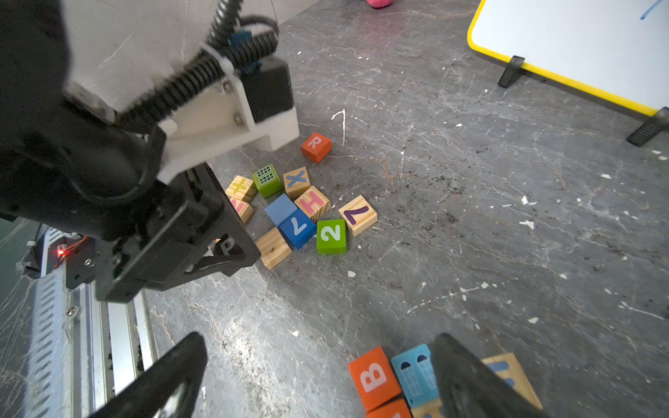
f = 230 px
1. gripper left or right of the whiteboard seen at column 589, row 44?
Left.
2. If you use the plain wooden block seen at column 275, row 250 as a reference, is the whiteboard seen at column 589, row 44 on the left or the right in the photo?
Right.
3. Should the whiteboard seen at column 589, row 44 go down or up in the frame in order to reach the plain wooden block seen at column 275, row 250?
Down.
